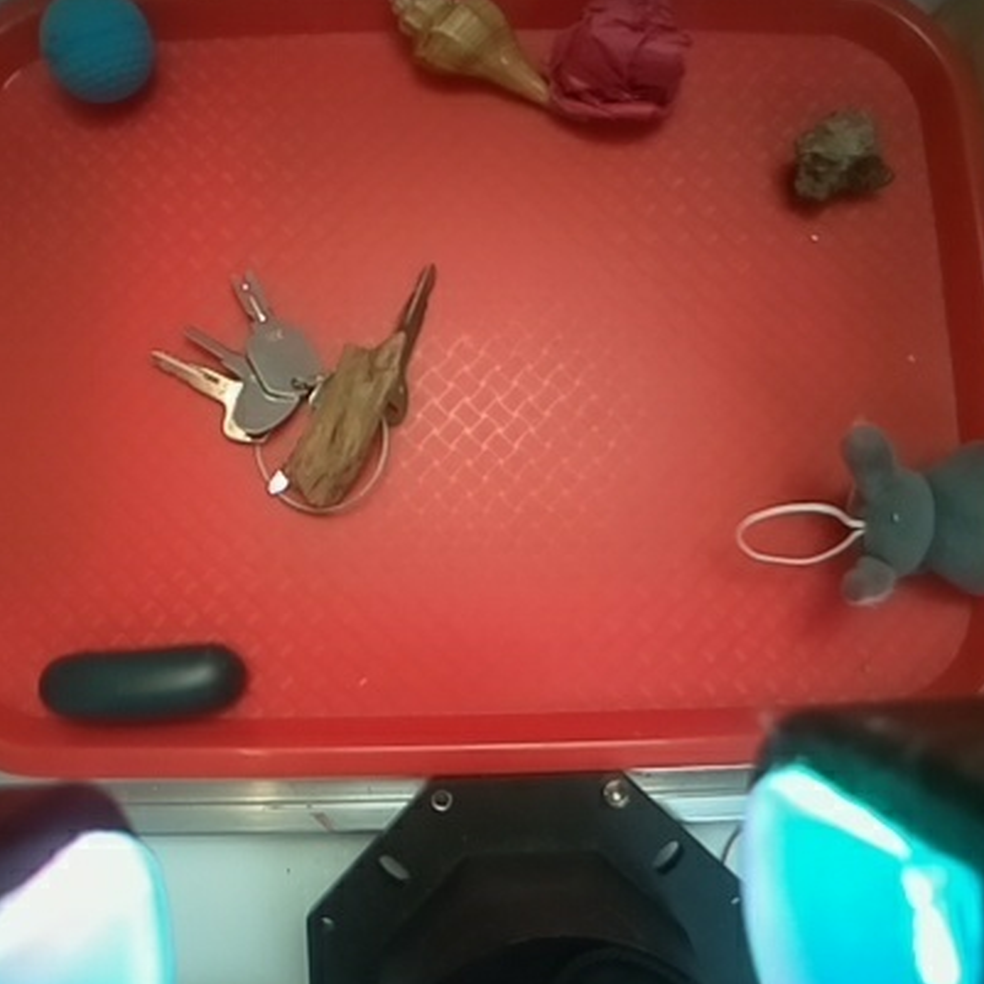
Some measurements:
Operator: How long is the plastic pickle at its longest point?
(A) 107 millimeters (B) 69 millimeters
Robot: B
Operator: Ignore everything else; how wide is the plastic pickle?
(A) 42 millimeters (B) 25 millimeters
Robot: B
